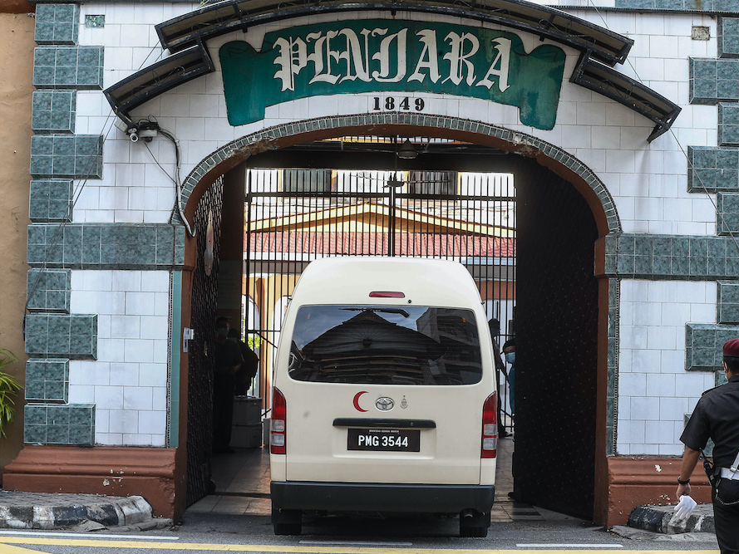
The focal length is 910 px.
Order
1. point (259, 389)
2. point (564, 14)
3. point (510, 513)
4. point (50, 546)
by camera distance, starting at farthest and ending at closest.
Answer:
point (259, 389), point (510, 513), point (564, 14), point (50, 546)

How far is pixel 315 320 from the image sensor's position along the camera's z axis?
685 cm

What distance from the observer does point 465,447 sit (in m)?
6.74

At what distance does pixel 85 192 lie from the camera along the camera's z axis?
8.51m

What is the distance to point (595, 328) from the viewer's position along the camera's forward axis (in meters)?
8.89

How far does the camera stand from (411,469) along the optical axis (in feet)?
22.0

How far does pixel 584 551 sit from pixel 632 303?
2.46 meters

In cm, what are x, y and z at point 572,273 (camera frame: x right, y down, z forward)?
(211, -3, 945)

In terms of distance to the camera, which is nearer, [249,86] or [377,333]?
[377,333]

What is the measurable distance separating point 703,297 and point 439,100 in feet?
10.1

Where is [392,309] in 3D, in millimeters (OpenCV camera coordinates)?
(176, 245, 6890)

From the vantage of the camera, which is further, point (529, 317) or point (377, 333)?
point (529, 317)

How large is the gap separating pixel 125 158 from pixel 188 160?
1.93 feet

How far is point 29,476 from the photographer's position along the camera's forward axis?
26.8 feet

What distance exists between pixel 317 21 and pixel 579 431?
4.80 metres

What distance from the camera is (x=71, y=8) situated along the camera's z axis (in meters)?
8.59

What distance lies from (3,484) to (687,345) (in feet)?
20.9

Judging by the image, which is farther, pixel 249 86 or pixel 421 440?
pixel 249 86

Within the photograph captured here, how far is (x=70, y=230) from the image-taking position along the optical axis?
8.46 m

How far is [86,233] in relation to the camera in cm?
846

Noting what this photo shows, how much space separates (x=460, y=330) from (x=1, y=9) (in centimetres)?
560

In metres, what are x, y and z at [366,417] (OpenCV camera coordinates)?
(-0.02, 1.04, 6.72)

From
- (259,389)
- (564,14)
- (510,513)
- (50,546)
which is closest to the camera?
(50,546)
